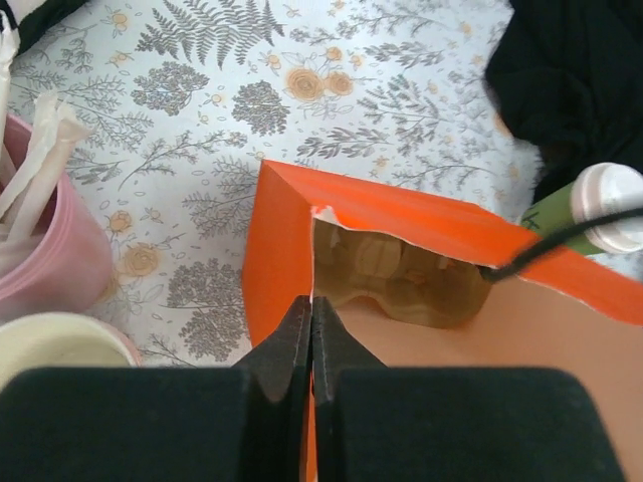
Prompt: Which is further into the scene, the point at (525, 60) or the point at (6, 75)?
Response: the point at (525, 60)

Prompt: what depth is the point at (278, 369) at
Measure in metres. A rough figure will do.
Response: 0.08 metres

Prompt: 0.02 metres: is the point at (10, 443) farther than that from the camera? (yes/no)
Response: yes

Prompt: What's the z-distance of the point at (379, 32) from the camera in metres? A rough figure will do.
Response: 0.52 metres

